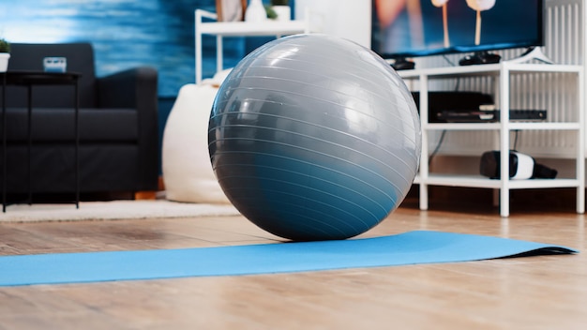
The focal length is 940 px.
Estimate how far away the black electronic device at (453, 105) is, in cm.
427.0
